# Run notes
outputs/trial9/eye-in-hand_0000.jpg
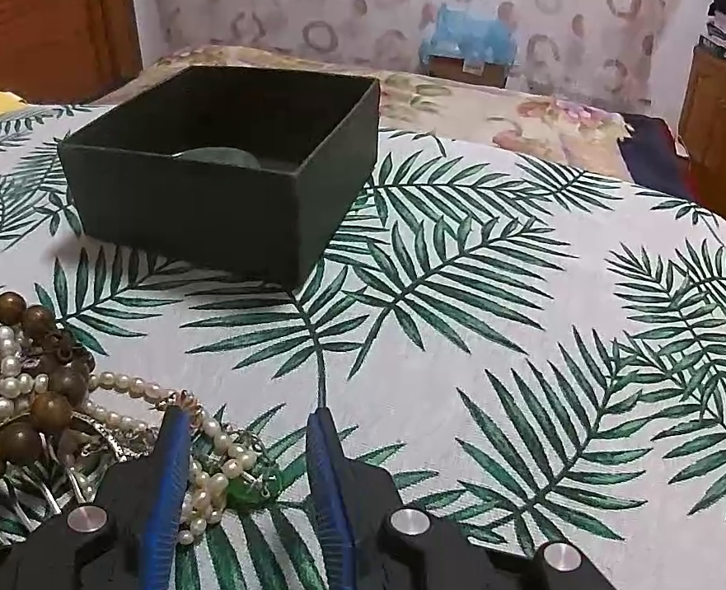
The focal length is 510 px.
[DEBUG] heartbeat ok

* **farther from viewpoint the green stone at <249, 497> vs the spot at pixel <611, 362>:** The spot at pixel <611, 362>.
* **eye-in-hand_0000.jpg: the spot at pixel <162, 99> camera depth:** 274mm.
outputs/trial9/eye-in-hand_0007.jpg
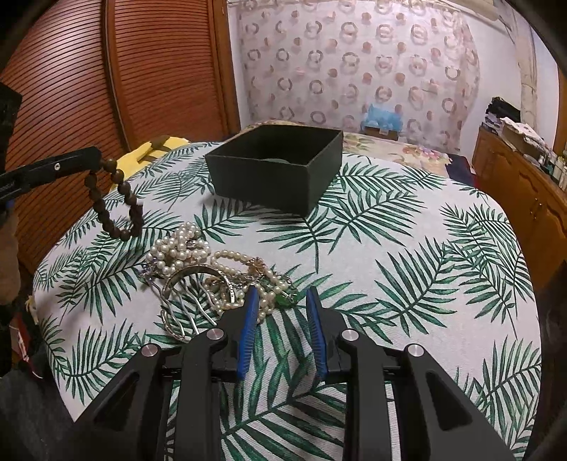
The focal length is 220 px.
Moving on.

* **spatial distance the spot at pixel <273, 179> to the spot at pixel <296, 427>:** 202mm.
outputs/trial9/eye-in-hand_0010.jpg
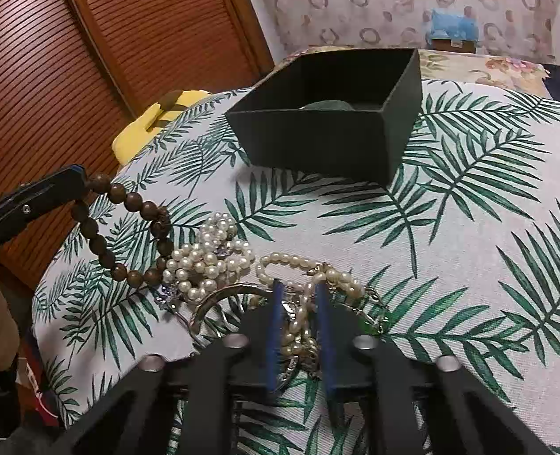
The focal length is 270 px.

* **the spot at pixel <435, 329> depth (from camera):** 107mm.
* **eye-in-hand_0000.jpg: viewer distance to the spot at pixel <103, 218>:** 228mm.
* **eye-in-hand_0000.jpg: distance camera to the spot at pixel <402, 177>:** 302mm.
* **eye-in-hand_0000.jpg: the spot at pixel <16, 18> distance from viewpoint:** 836mm.
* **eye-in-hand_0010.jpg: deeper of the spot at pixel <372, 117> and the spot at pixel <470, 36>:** The spot at pixel <470, 36>.
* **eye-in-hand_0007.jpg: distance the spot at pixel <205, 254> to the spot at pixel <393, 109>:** 2113mm.
